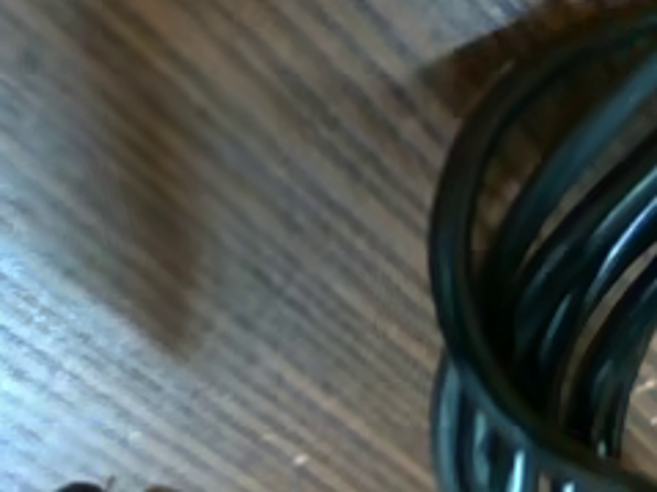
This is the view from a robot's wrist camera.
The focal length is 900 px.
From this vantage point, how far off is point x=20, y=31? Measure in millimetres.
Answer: I'd say 98 mm.
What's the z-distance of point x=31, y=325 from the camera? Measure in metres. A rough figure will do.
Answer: Roughly 0.11 m.
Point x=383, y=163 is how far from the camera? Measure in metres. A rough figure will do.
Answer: Its depth is about 0.11 m.
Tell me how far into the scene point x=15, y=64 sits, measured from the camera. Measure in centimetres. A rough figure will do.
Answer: Maybe 10 cm.
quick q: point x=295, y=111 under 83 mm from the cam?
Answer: No
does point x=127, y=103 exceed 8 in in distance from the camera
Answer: No
